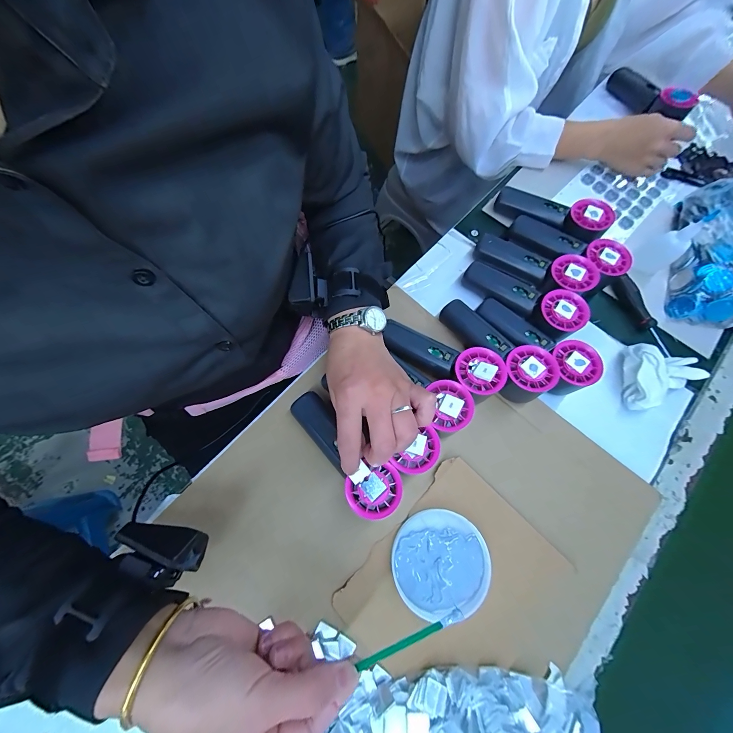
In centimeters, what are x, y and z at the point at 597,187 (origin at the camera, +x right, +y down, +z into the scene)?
(38.1, -29.5, 50.8)

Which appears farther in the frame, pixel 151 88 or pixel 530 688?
pixel 530 688

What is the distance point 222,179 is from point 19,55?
83mm

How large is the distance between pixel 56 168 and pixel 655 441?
0.577 m

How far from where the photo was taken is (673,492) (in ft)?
1.205

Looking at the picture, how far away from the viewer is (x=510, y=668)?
0.998ft

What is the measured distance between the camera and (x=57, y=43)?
0.108 metres

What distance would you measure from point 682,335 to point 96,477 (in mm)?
1489

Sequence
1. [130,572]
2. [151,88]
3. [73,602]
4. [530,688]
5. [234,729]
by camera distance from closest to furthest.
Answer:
[151,88] < [234,729] < [73,602] < [130,572] < [530,688]

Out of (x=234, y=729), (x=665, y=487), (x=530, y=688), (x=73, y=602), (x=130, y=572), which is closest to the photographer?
(x=234, y=729)

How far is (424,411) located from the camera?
0.275 metres

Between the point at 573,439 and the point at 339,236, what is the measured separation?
370 mm

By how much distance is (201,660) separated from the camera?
7.60 inches

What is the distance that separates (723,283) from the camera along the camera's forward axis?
0.409 metres

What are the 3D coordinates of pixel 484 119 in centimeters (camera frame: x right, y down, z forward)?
(17.9, -37.5, 46.8)

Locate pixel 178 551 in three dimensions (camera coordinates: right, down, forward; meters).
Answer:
(-0.148, 0.146, 0.242)

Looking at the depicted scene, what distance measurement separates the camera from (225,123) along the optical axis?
168 millimetres

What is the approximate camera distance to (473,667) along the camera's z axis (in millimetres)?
303

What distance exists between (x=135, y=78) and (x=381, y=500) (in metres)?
0.332

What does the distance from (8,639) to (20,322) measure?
19.4 cm

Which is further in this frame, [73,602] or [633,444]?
[633,444]

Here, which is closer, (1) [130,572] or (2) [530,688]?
(1) [130,572]

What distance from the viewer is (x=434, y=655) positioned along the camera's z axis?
0.310m
